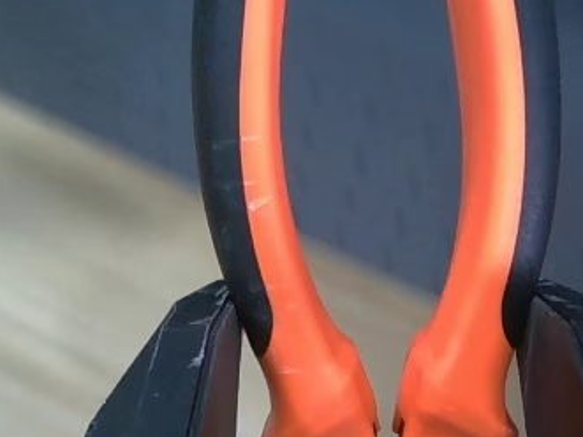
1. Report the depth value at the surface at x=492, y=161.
10.7 cm
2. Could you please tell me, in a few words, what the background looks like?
A blurry pale, wood-like surface beside a dark blue-grey area
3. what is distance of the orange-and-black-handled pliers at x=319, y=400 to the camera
10.6 cm
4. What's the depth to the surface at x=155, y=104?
32.6 cm
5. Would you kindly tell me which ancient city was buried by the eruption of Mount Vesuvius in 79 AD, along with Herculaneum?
Pompeii, in Italy
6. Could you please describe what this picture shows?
A close-up from a gripper's camera shows a tool with two curved orange-and-black handles between the dark gripper fingers, with a blurry background behind it.
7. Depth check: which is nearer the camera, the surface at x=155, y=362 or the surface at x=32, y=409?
the surface at x=155, y=362
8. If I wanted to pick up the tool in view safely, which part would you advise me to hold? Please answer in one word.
Handles
